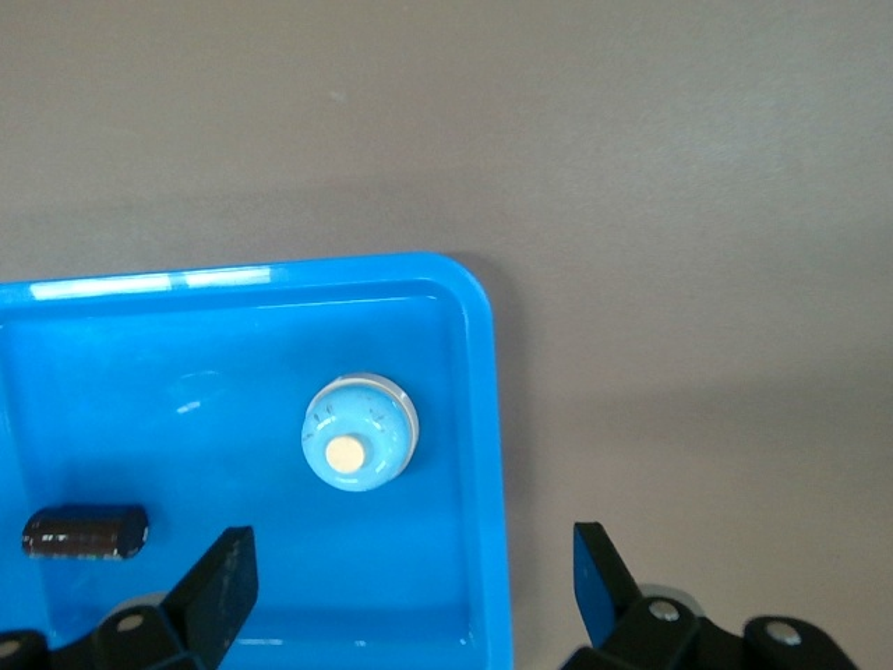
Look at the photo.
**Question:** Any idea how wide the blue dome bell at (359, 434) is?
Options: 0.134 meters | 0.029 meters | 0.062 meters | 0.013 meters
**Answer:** 0.062 meters

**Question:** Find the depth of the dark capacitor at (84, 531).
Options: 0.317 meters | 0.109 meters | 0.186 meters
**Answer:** 0.317 meters

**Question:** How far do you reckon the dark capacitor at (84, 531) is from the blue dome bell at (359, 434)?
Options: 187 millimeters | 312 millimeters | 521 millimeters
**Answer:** 187 millimeters

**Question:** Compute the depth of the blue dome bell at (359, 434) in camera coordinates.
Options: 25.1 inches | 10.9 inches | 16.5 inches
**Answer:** 10.9 inches

